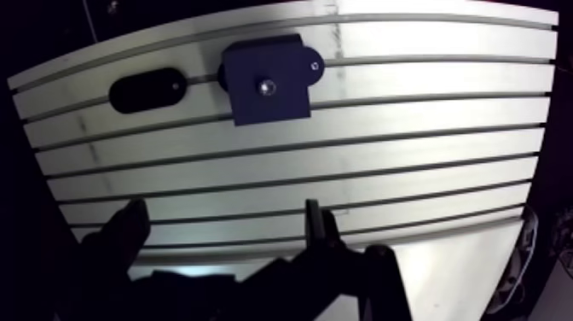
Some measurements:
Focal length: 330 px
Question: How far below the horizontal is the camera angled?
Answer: 62°

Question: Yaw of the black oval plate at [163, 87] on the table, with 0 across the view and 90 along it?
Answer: 5°

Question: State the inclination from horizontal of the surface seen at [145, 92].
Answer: 6°

